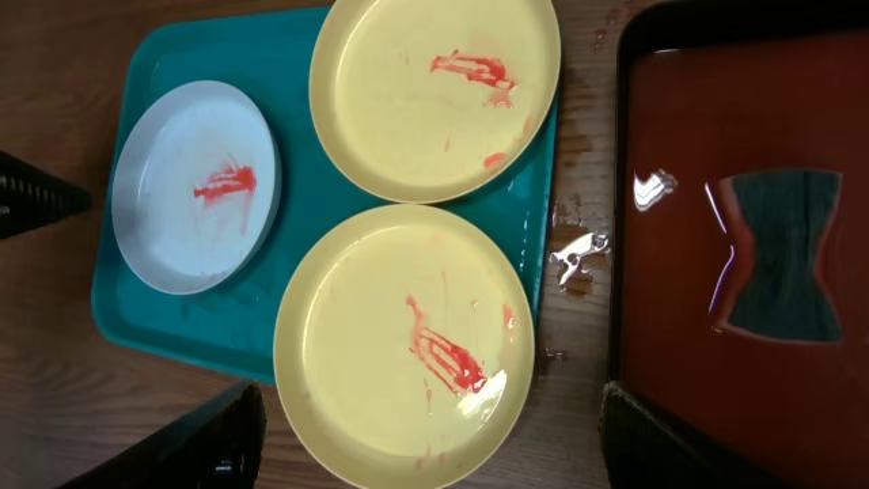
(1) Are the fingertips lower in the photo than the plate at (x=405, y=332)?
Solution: Yes
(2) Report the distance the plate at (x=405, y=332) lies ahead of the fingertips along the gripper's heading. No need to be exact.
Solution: 18 centimeters
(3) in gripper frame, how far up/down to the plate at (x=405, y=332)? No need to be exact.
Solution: Down by 11 centimeters
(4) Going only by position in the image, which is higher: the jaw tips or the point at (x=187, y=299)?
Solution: The point at (x=187, y=299)
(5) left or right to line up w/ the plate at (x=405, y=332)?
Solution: Left
